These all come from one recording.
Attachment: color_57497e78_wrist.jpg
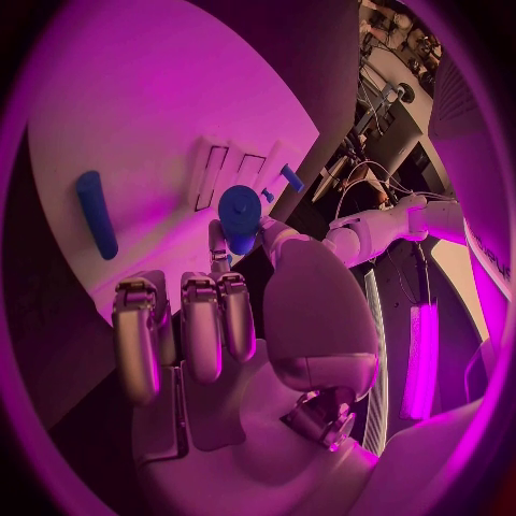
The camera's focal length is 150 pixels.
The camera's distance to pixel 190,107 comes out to 0.069 m.
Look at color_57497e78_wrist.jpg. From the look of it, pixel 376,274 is 2.449 m from the camera.
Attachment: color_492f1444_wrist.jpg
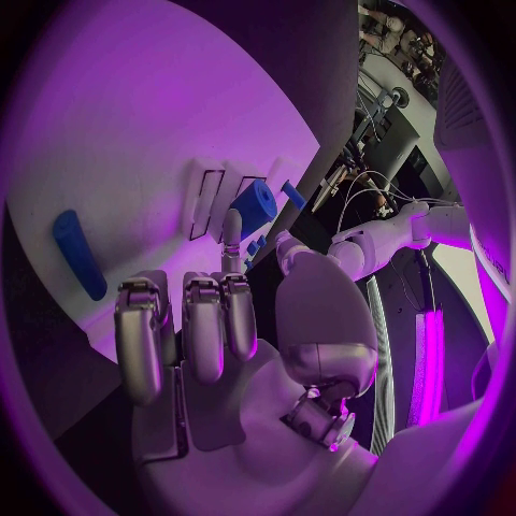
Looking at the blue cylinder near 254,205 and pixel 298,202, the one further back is pixel 298,202.
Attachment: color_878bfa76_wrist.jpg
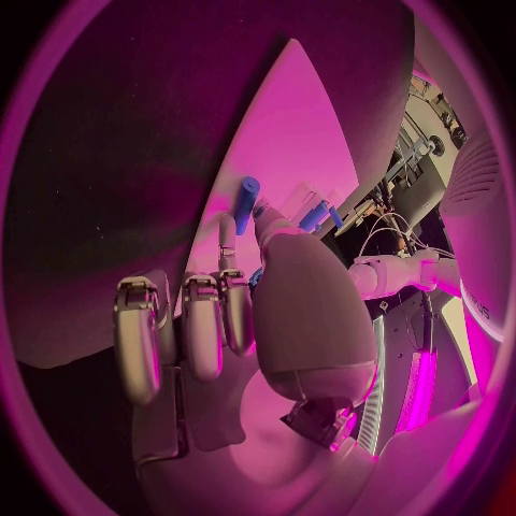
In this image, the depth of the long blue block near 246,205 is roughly 0.120 m.
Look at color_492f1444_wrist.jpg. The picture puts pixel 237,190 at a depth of 0.114 m.
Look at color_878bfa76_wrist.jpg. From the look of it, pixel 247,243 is 0.210 m from the camera.
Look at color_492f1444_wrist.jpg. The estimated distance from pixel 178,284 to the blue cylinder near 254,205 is 0.132 m.
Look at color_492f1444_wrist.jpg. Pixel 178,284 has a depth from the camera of 0.173 m.
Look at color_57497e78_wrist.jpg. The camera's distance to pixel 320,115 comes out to 0.209 m.
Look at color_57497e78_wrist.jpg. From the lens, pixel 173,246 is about 0.158 m away.
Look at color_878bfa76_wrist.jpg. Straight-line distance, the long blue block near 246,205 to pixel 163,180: 0.067 m.
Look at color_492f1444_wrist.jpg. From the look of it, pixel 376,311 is 2.091 m from the camera.
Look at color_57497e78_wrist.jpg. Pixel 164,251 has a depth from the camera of 0.149 m.
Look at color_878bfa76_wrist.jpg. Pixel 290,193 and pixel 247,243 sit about 0.084 m from each other.
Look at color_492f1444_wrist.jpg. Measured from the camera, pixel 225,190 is 0.110 m away.
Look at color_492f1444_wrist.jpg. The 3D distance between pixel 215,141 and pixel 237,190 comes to 0.036 m.
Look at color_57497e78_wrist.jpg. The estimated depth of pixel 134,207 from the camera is 0.084 m.
